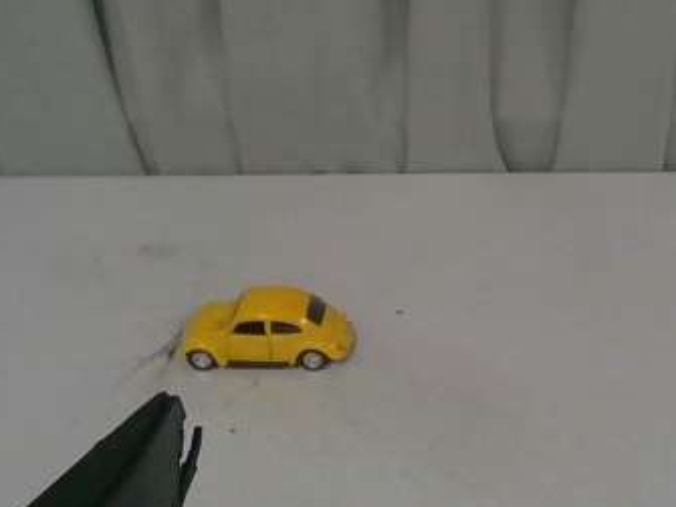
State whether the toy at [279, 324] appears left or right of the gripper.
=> left
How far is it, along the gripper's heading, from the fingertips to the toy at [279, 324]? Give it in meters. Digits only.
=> 0.283
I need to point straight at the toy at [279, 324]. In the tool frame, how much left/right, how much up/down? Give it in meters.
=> 0.083 to the left; 0.207 down
